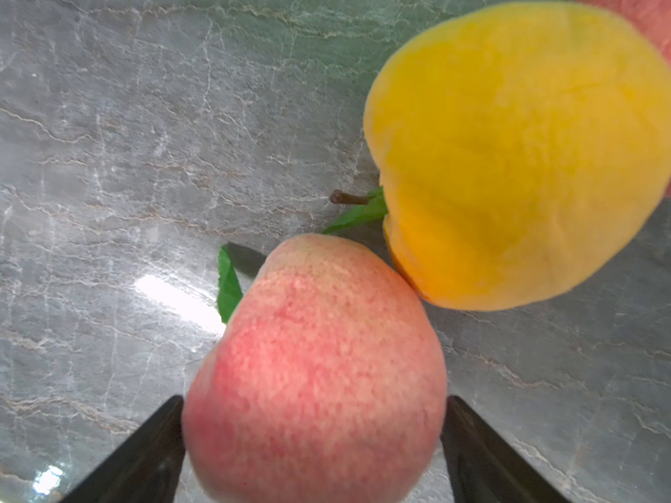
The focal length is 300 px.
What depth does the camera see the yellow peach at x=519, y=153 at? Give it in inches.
2.6 inches
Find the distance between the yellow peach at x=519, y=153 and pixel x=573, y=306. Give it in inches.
4.4 inches
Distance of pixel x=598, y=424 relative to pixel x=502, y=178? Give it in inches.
5.7 inches
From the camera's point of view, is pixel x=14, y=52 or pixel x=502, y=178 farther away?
Pixel x=14, y=52
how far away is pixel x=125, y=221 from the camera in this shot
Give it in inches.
5.1 inches
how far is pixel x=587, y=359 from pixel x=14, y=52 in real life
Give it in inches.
11.4 inches
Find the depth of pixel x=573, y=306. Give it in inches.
5.7 inches
